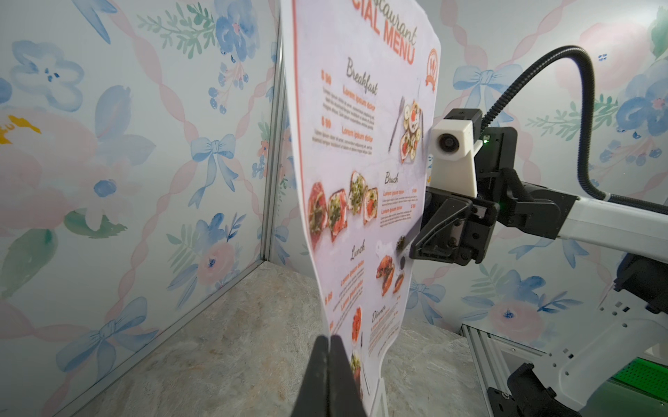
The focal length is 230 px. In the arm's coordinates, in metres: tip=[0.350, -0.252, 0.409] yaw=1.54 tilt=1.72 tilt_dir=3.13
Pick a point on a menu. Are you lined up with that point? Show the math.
Menu: pixel (360, 48)
Going straight down, the gripper lands: below the picture
Error right in the picture: about -0.002 m
Error up in the picture: about 0.048 m
Picture right, in the arm's axes = (cos(yaw), sin(yaw)) = (cos(1.54), sin(1.54)) = (0.031, 1.000)
Picture up, in the arm's axes = (-sin(yaw), cos(yaw)) = (-1.000, 0.031)
Move = error right * picture right + error up * picture up = -0.002 * (0.031, 1.000) + 0.048 * (-1.000, 0.031) = (-0.048, -0.001) m
Goal = tip + move = (0.350, -0.252) + (-0.048, -0.001) = (0.302, -0.253) m
Length of the move = sqrt((-0.048)^2 + (-0.001)^2) = 0.048 m
Lined up (within 0.02 m)? 0.048 >= 0.02, so no
